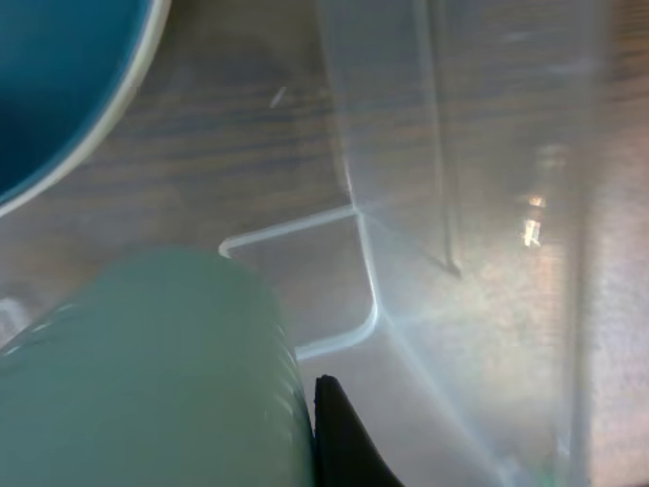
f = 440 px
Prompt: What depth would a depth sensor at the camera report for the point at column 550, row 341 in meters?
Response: ~0.27 m.

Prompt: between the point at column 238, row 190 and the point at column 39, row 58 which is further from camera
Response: The point at column 238, row 190.

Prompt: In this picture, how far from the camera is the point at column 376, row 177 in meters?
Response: ~0.21 m.

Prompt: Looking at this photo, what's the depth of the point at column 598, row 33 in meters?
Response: ~0.21 m.

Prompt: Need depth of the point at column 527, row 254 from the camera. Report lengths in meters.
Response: ~0.25 m.

